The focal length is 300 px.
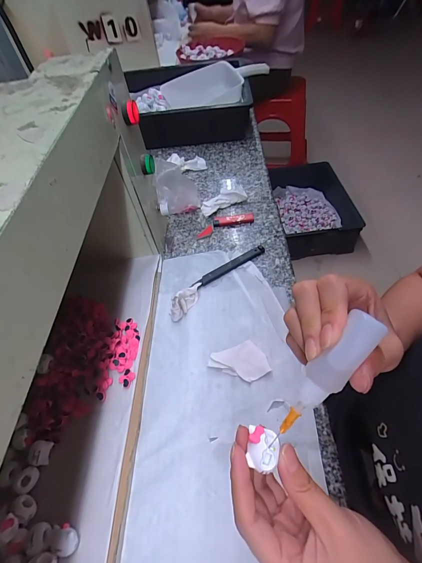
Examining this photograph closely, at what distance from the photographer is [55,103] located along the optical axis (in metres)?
0.28

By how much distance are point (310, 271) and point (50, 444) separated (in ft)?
4.95

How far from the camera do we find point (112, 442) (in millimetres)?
347

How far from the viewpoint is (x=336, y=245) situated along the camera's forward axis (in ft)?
5.42

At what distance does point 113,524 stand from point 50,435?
0.403 ft

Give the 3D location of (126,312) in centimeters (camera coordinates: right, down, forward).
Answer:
(-12.6, 4.6, 45.6)

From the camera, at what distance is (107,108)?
0.35 meters

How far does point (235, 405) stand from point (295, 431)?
0.07 m

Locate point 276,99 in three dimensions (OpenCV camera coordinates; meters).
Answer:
(0.502, -1.389, 2.325)

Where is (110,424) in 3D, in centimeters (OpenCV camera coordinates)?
(-11.9, 16.9, 35.9)

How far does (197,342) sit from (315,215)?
1694mm

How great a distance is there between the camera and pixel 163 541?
0.971 feet

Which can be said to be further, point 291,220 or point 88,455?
point 291,220

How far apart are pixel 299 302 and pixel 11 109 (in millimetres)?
312

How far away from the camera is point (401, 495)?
0.26m

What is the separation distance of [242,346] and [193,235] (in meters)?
0.26

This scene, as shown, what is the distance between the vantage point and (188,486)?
320 millimetres

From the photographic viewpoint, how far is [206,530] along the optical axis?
0.974 ft

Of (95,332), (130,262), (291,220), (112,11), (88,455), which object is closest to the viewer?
(88,455)

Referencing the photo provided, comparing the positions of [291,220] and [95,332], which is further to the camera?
[291,220]

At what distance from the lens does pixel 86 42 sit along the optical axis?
123.0 centimetres

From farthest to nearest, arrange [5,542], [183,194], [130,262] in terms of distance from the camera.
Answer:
[183,194] > [130,262] > [5,542]

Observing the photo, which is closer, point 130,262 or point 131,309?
point 131,309
